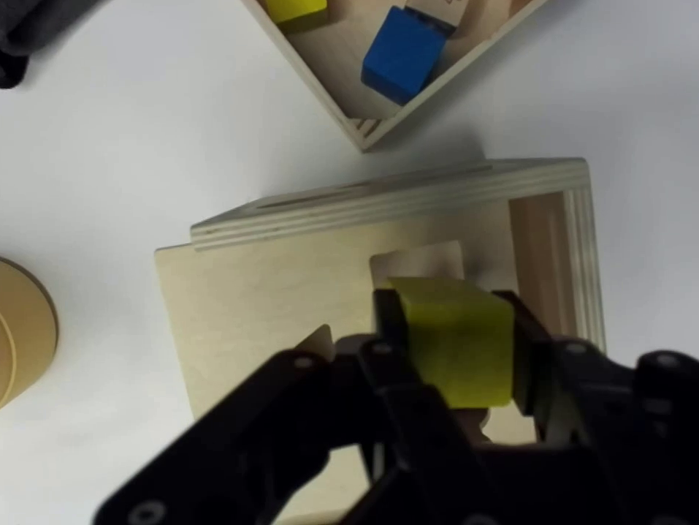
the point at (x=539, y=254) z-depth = 212 mm
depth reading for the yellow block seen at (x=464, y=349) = 147 mm
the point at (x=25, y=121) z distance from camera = 315 mm
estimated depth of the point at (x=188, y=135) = 317 mm
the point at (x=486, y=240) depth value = 202 mm
